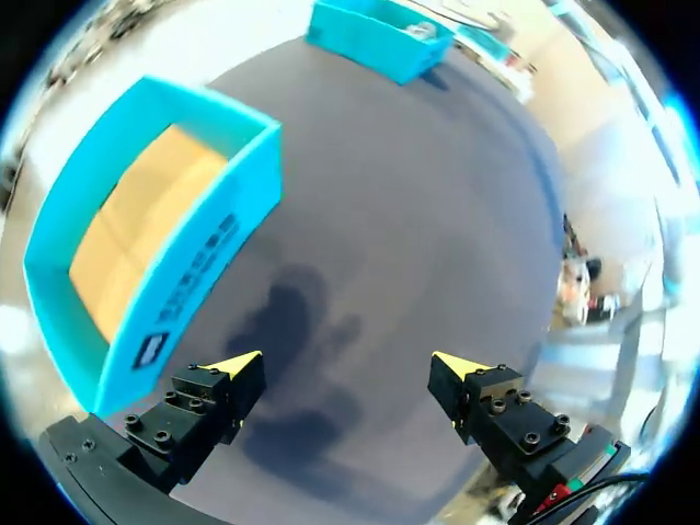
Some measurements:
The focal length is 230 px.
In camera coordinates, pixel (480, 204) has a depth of 15.9 in.
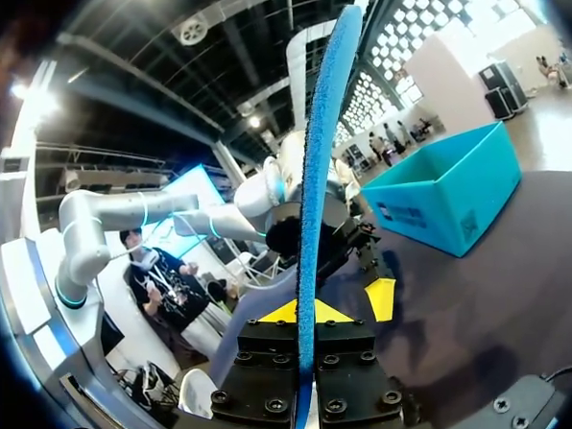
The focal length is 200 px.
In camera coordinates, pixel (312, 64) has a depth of 212.3 in.
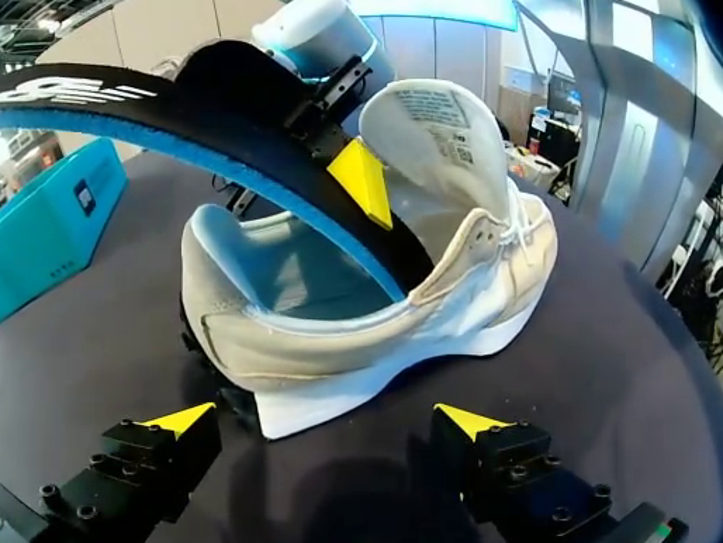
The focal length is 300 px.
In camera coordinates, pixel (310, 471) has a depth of 5.3 in.
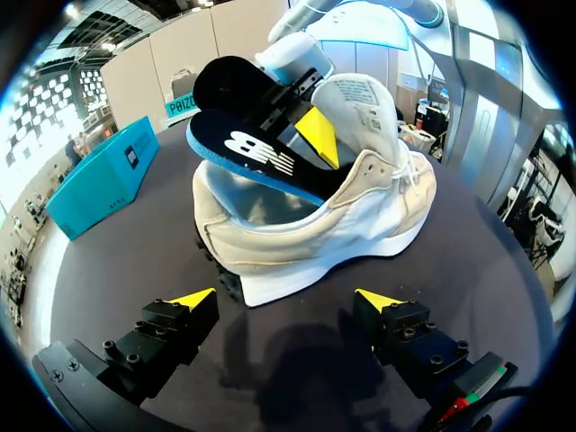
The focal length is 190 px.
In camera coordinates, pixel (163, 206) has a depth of 11.4 in.
